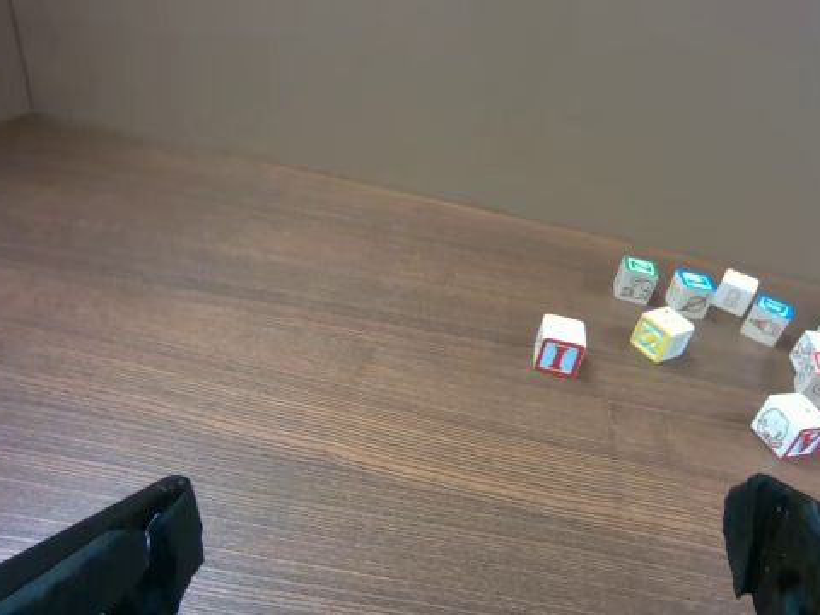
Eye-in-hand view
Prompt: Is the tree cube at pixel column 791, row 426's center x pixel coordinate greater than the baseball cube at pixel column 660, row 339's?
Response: Yes

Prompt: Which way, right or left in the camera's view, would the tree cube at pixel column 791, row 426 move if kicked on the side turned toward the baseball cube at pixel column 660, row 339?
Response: Right

